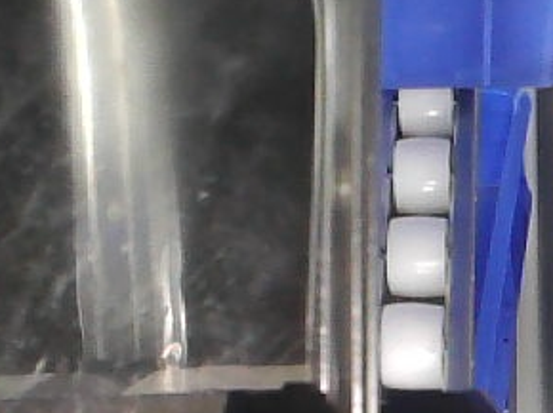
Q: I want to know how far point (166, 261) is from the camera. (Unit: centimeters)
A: roughly 20.2 cm
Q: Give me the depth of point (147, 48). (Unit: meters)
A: roughly 0.205 m
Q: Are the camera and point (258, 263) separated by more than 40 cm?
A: no
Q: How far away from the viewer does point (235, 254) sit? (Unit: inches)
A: roughly 7.8 in
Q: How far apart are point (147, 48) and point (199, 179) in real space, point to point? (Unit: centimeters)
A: roughly 3.1 cm
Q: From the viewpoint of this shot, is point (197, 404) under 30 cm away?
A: yes
